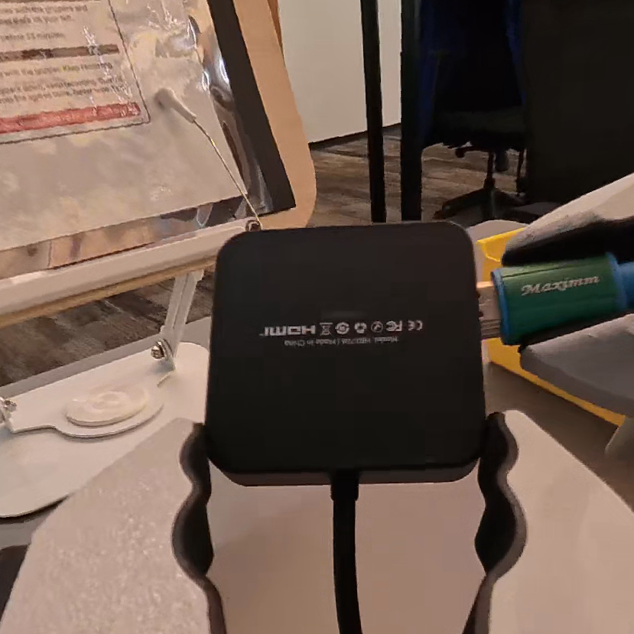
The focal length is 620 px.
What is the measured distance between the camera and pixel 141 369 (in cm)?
55.6

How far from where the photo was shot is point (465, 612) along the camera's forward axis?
283 millimetres

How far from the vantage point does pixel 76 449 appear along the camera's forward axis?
44.8cm

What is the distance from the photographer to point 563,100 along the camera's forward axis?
57.33 inches

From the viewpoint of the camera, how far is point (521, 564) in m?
0.080

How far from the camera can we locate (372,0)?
2.023m

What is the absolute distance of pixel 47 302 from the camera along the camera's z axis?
36.7cm

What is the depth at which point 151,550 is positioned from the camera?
0.279 feet

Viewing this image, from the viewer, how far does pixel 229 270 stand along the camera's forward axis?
0.155 meters

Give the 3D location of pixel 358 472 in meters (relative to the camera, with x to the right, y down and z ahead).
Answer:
(0.009, 0.034, 0.127)
